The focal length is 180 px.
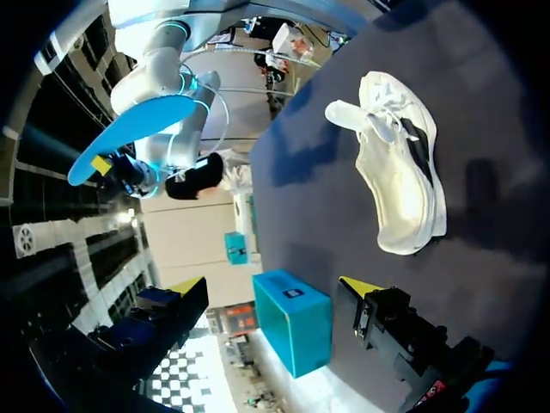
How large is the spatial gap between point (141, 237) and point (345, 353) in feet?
22.55

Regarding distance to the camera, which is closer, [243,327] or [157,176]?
[157,176]

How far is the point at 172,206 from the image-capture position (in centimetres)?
200.1

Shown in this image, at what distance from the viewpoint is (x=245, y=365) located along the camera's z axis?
194.26 inches

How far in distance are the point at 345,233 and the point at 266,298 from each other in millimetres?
536

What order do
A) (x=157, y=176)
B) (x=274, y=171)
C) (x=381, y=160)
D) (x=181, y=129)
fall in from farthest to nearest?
(x=274, y=171)
(x=181, y=129)
(x=157, y=176)
(x=381, y=160)

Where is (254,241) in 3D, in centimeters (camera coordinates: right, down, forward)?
(-18.8, 31.0, 182.2)

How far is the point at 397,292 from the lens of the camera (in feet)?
0.22

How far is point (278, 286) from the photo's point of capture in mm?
601

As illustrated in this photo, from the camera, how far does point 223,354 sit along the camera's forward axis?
500.2 cm

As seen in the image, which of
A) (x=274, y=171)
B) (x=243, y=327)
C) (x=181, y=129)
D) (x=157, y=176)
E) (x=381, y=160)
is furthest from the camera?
(x=243, y=327)

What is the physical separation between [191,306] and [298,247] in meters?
0.56

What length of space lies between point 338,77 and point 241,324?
4.66 meters

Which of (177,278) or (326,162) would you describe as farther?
(177,278)

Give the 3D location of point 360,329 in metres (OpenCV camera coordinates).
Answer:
(0.042, 0.057, 0.067)

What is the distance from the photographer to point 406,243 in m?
0.16

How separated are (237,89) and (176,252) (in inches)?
92.88

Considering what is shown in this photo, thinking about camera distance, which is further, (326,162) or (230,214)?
(230,214)

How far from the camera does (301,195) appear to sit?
57.1cm

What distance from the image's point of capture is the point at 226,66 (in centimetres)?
196.4

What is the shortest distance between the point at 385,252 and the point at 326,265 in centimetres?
20.7

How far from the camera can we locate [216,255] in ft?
7.75

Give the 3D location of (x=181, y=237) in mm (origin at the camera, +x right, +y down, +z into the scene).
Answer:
(-1179, 338, 2118)
